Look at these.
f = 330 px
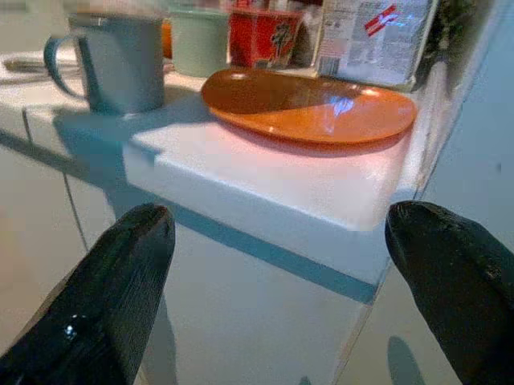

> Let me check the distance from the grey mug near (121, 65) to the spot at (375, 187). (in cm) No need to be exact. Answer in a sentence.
A straight line from the grey mug near (121, 65) to the spot at (375, 187) would be 23 centimetres long.
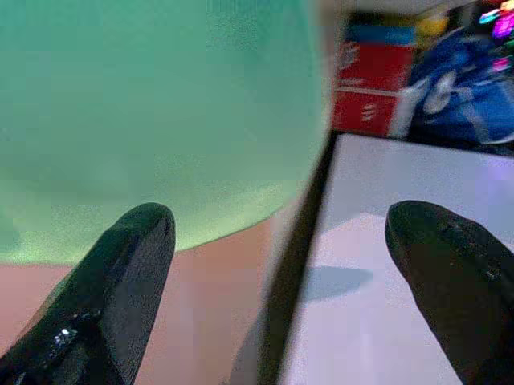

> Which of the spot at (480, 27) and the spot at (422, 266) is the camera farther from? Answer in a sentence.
Of the spot at (480, 27) and the spot at (422, 266), the more remote from the camera is the spot at (480, 27).
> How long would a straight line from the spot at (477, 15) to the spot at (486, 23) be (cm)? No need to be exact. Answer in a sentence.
As the crow flies, the spot at (477, 15) to the spot at (486, 23) is 4 centimetres.
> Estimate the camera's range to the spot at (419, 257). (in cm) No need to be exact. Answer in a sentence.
The z-distance from the camera to the spot at (419, 257) is 9 centimetres.
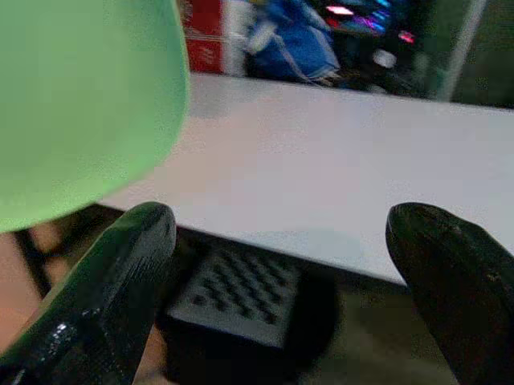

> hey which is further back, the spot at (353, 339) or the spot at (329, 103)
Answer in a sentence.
Between the spot at (353, 339) and the spot at (329, 103), the greater distance from the camera belongs to the spot at (353, 339).
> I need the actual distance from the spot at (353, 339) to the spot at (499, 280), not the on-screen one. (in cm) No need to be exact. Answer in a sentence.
The real-world distance between the spot at (353, 339) and the spot at (499, 280) is approximately 100 centimetres.
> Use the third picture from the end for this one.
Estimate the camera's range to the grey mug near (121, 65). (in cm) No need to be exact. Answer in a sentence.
Relative to the camera, the grey mug near (121, 65) sits at a depth of 28 centimetres.
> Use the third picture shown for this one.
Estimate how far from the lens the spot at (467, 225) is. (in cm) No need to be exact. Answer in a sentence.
The distance from the camera to the spot at (467, 225) is 8 centimetres.
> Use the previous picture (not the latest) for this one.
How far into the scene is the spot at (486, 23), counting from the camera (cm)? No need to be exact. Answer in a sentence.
The spot at (486, 23) is at a depth of 92 centimetres.
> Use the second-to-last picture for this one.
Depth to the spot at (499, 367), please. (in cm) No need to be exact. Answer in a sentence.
Seen from the camera, the spot at (499, 367) lies at a depth of 6 centimetres.
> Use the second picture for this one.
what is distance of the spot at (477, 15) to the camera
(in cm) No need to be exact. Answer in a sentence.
The depth at the spot at (477, 15) is 91 centimetres.
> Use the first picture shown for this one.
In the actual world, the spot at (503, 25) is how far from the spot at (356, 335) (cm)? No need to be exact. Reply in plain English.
Straight-line distance, the spot at (503, 25) to the spot at (356, 335): 19 centimetres.
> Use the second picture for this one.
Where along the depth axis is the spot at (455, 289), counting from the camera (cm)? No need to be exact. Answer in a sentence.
The range from the camera to the spot at (455, 289) is 7 centimetres.
